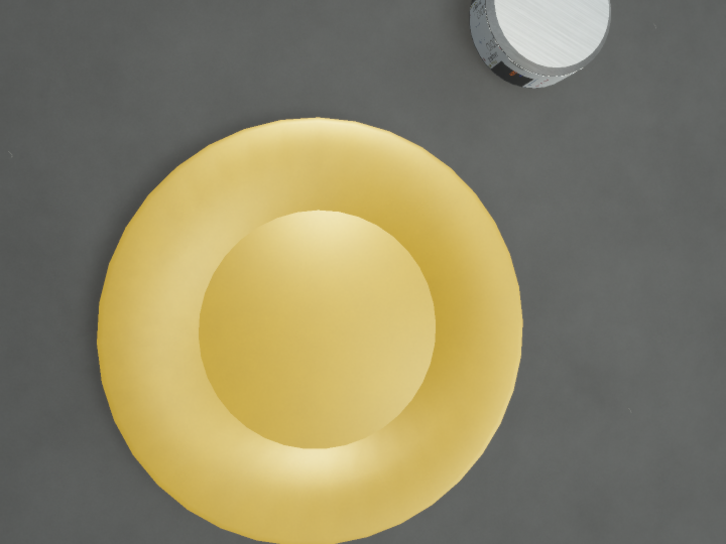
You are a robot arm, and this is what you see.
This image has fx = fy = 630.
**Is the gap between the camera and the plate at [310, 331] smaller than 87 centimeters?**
Yes.

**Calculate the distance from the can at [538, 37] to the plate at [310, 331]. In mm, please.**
229 millimeters.

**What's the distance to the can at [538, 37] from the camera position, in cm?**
38.8 centimeters.

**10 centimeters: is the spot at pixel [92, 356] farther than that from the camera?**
Yes.

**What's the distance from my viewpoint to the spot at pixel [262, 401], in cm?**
38.5 centimeters.

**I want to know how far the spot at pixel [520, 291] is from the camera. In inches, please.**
16.7 inches.

